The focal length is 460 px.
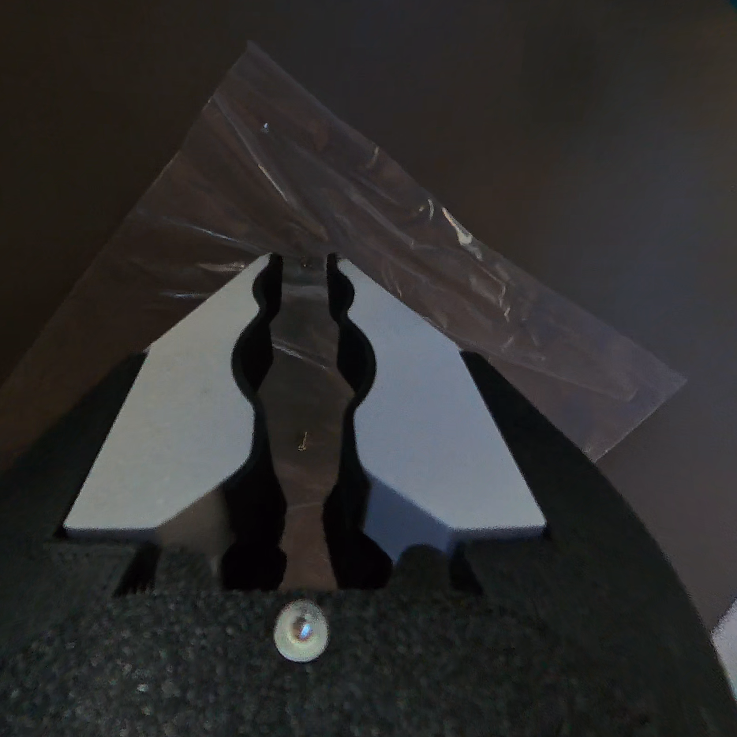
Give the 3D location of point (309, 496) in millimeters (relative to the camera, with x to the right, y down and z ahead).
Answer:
(-24, 47, 185)

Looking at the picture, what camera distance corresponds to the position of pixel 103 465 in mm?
70

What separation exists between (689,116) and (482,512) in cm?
16.2

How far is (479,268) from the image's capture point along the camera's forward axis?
16.4 cm

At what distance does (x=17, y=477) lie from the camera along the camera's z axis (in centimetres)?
6.6

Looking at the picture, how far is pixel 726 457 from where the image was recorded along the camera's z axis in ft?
0.693

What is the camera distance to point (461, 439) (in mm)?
81

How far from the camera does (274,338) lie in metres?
0.159

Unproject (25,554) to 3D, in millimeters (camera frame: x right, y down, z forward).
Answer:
(-45, 24, 59)

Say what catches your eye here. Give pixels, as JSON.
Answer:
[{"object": "clear plastic bag", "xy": [386, 237]}]

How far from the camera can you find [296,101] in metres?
0.133

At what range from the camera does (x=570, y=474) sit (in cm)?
7.8

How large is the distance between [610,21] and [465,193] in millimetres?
67
